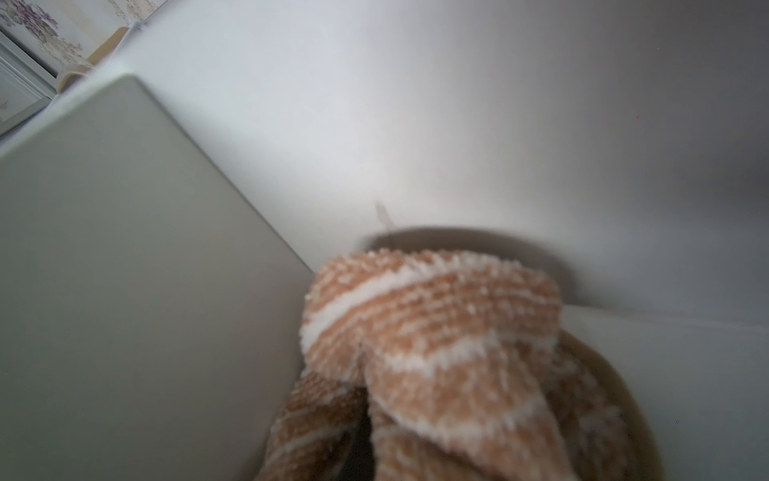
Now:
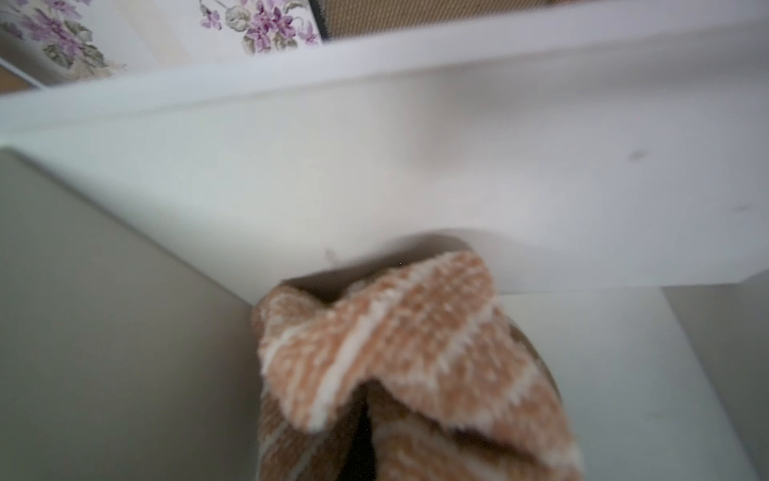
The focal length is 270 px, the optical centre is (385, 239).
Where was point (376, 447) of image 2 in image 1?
on the gripper
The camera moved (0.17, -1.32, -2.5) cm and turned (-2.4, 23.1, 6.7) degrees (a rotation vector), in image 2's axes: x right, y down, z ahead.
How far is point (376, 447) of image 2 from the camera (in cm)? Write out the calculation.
Same point in image 1: it moves with the camera, so can't triangulate
Depth ~ 6.1 cm
